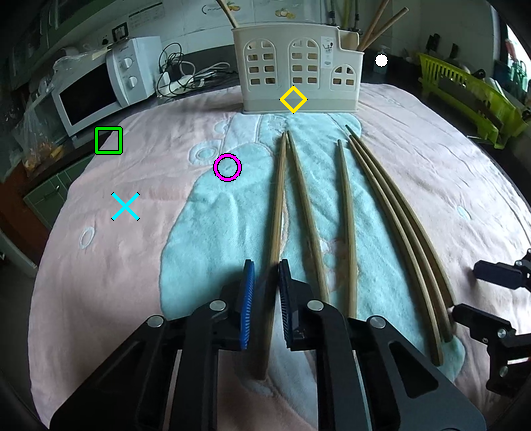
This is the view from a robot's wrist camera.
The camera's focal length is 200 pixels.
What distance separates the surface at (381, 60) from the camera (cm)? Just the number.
66.8
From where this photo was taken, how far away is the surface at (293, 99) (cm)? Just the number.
27.2
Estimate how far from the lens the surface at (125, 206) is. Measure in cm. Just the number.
17.6
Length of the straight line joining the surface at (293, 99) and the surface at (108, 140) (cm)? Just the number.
38.2
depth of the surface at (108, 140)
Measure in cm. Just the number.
31.6
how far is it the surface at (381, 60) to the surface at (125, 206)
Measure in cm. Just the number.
113.8
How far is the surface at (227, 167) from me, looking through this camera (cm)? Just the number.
20.0
